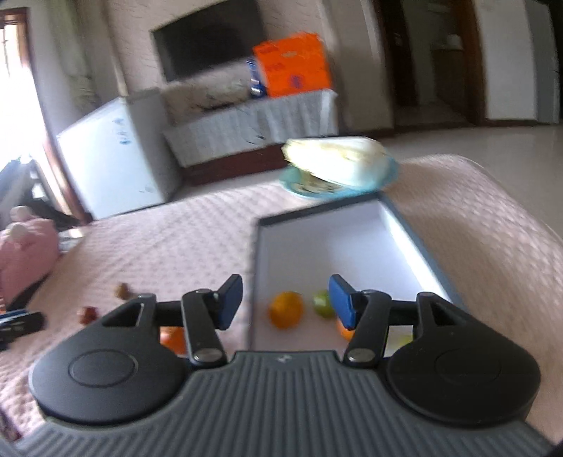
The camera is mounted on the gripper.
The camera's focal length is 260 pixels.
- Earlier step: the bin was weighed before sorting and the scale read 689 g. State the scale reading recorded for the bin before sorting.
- The scale read 689 g before sorting.
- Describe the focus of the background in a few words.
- Soft and blurry
- Compare the depth of the orange fruit at [286, 309] and the spot at [157, 66]. Which is farther? Answer in a sentence.
- Of the orange fruit at [286, 309] and the spot at [157, 66], the one with the larger depth is the spot at [157, 66].
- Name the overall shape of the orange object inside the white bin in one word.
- Round
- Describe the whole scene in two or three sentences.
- Black gripper fingers reach in from the bottom of the view over a light, patterned surface. A white bin with a grey rim holds a few small round orange and green objects, with more small round items lying to its left. The room behind is blurred, with a dark screen on the wall, a bright orange object and a doorway.
